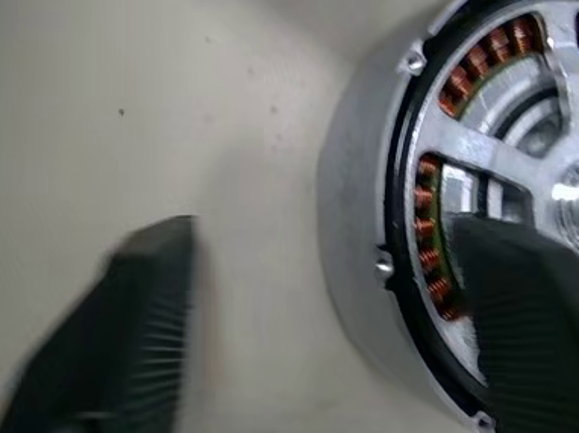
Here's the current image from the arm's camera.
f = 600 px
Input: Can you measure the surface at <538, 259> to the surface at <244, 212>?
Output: Best guess: 5.3 cm.
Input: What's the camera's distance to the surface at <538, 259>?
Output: The camera is 8.0 cm from the surface at <538, 259>.
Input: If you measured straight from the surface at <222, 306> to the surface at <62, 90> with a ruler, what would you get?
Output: Somewhere around 4.8 cm.
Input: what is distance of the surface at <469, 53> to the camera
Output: Approximately 11.1 cm.
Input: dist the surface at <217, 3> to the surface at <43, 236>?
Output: About 5.4 cm apart.
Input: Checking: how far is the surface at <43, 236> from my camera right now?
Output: 9.9 cm from the camera.
